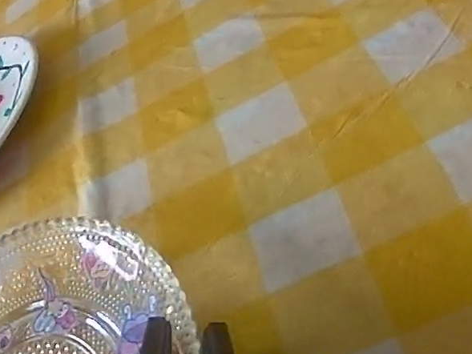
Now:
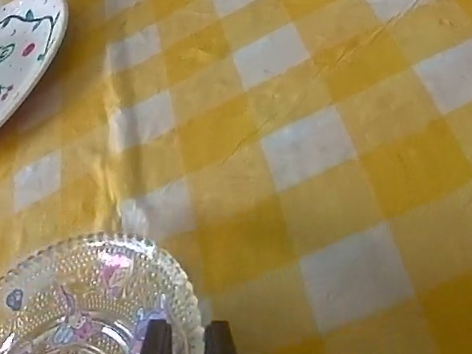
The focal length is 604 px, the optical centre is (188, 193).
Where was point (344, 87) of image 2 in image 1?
[346, 165]
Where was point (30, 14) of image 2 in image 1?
[0, 61]
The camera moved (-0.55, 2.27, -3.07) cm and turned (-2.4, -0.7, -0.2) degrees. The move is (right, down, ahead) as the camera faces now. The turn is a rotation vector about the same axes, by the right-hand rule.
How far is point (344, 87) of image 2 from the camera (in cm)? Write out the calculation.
In image 1: (346, 165)
Lens distortion: too large to triangulate
Estimated depth ≈ 21.5 cm
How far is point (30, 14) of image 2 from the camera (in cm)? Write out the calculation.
In image 1: (0, 61)
Lens distortion: too large to triangulate
Estimated depth ≈ 37.1 cm
